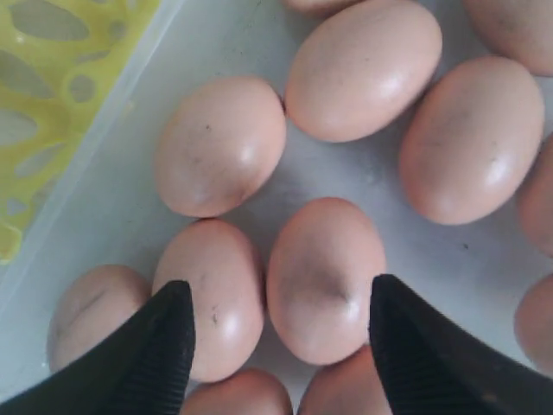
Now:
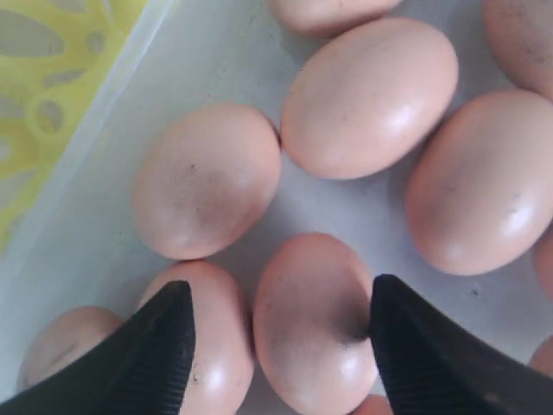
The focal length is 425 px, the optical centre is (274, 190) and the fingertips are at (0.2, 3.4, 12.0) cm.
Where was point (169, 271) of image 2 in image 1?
[188, 229]
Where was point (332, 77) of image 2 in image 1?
[329, 48]
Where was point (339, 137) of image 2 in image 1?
[336, 101]
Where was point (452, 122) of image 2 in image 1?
[437, 88]
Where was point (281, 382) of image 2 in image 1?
[288, 335]
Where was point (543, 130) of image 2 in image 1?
[517, 88]
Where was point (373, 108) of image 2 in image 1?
[366, 73]
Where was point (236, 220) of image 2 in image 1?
[246, 183]
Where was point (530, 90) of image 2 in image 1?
[503, 55]
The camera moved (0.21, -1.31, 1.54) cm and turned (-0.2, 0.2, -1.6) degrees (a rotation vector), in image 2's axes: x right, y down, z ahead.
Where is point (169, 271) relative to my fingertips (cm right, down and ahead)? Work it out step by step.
Same point in image 1: (188, 229)
Lens distortion: small
Without the rotation = (188, 229) rotated by (0.2, -0.2, 1.6) degrees = (185, 225)
Disparity in y = 225 - 271 = -46 px
Pixels from centre = 225 - 190 = 35 px
Depth = (focal length · move down - pixels from centre · move ahead) / disparity = (425 · (-1.31) - 35 · 1.54) / (-46) = (-556.75 - 53.9) / (-46) = -610.65 / (-46) = 13.3 cm
Right of the camera = (x - centre x) · depth / focal length = (169 - 274) · 13.3 / 425 = -3.3 cm
Down from the camera = (y - centre y) · depth / focal length = (271 - 190) · 13.3 / 425 = 2.5 cm
Offset = (right, down, depth) - fingertips = (-3.3, 2.5, 13.3) - (0.2, 3.4, 12.0) = (-3.5, -0.9, 1.3) cm
Between the fingers? no
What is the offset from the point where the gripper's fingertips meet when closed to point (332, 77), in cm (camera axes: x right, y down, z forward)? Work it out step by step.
Same point in image 1: (329, 48)
Lens distortion: small
Without the rotation = (329, 48) rotated by (0.2, -0.2, 1.6) degrees = (332, 48)
Disparity in y = 48 - 77 = -29 px
Pixels from centre = 48 - 190 = -142 px
Depth = (focal length · move down - pixels from centre · move ahead) / disparity = (425 · (-1.31) - (-142) · 1.54) / (-29) = (-556.75 - (-218.68)) / (-29) = -338.07 / (-29) = 11.7 cm
Right of the camera = (x - centre x) · depth / focal length = (332 - 274) · 11.7 / 425 = 1.6 cm
Down from the camera = (y - centre y) · depth / focal length = (77 - 190) · 11.7 / 425 = -3.1 cm
Offset = (right, down, depth) - fingertips = (1.6, -3.1, 11.7) - (0.2, 3.4, 12.0) = (1.4, -6.5, -0.3) cm
Between the fingers? no
